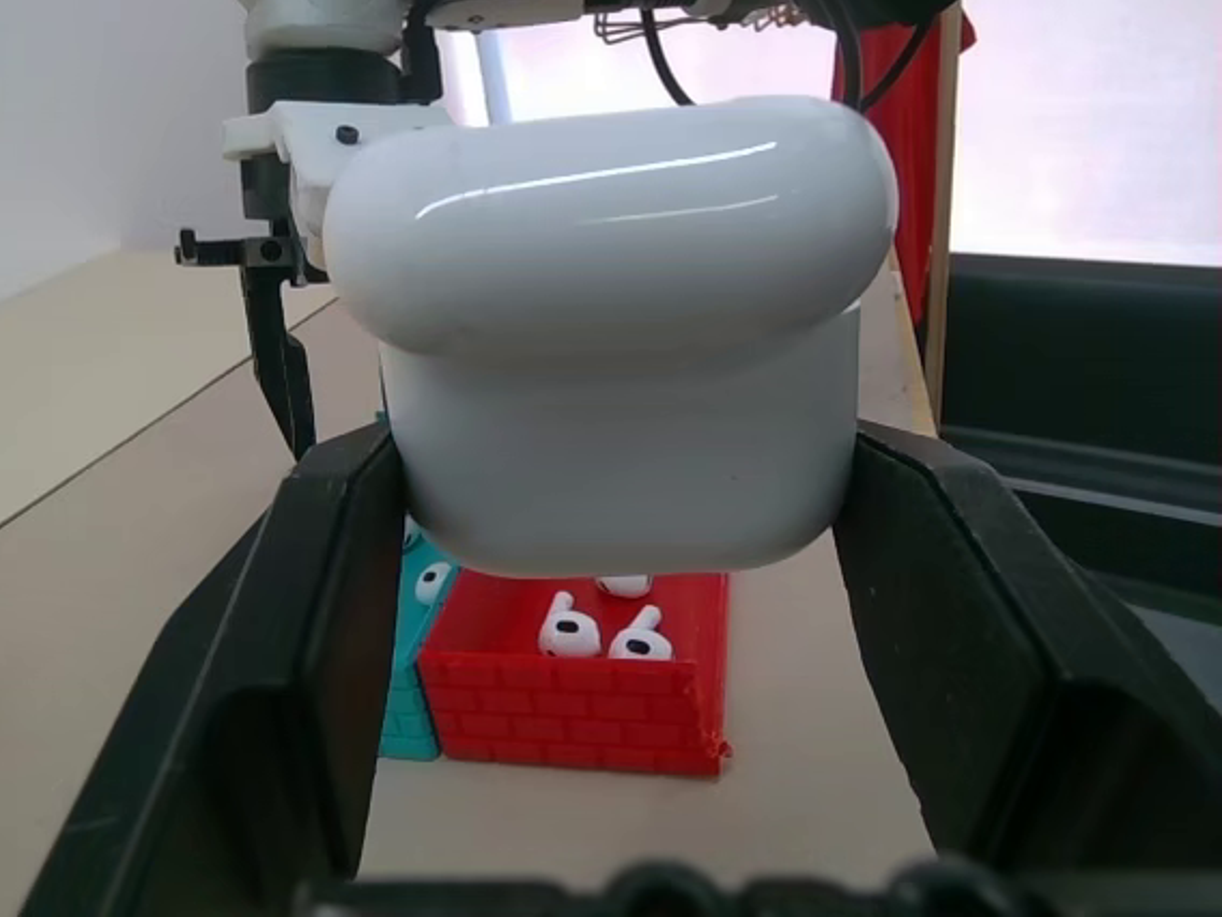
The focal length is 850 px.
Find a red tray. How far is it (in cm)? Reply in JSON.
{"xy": [513, 702], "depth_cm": 20.7}
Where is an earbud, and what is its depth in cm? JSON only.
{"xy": [569, 636], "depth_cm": 23.3}
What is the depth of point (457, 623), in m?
0.230
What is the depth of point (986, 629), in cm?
6.4
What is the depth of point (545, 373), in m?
0.084
